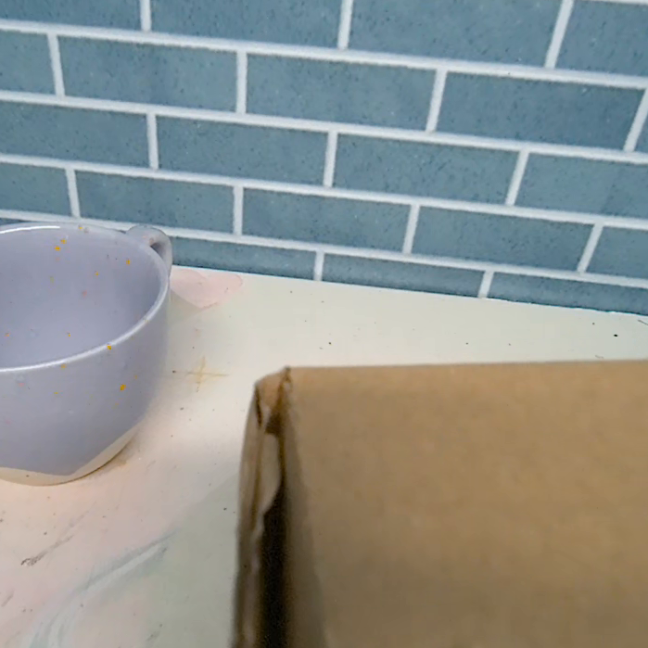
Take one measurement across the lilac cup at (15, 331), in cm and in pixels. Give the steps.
Actual size ≈ 12.2 cm
Edge pixels: (9, 478), (21, 222)
Size in the image = sqrt((21 - 9)^2 + (478 - 222)^2) = 256 px
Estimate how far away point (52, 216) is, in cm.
48.6
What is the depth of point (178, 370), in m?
0.362
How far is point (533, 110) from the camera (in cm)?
40.1
